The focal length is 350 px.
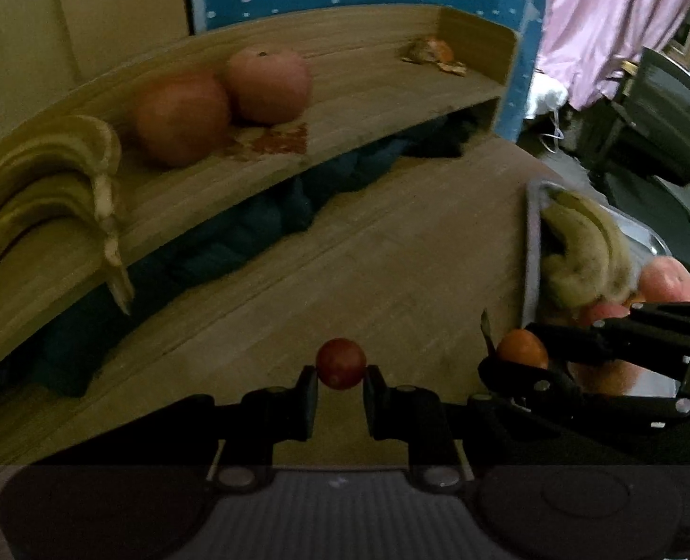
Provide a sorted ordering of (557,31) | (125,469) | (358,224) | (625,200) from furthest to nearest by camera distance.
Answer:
(557,31) > (625,200) > (358,224) > (125,469)

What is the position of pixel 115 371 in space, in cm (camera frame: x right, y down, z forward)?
(-15.3, 6.0, 19.3)

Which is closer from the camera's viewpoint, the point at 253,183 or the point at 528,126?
the point at 253,183

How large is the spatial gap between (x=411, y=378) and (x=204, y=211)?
0.527 feet

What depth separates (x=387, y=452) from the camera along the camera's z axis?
181 mm

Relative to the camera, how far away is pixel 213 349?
0.687ft

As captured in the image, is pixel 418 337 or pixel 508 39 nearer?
pixel 418 337

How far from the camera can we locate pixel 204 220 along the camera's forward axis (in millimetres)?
197

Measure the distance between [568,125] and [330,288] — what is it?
82.25 inches

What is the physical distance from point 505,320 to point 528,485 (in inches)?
7.92

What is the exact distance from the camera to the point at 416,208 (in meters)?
0.291

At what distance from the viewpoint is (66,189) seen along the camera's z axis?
15.7cm

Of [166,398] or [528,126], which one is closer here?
[166,398]

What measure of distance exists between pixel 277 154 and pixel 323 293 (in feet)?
0.324

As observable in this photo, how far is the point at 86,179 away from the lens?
0.514ft

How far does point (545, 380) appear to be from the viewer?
5.02 inches

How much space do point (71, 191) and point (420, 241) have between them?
0.819 feet

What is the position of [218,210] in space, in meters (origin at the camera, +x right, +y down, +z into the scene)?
(-0.076, -0.043, 0.199)

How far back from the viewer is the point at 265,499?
50 mm

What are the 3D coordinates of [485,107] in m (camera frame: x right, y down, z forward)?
(0.169, -0.208, 0.360)

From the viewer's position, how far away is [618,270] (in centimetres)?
23.4

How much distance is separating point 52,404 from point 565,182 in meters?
0.529

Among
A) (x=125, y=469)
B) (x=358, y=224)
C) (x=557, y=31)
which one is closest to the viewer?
(x=125, y=469)
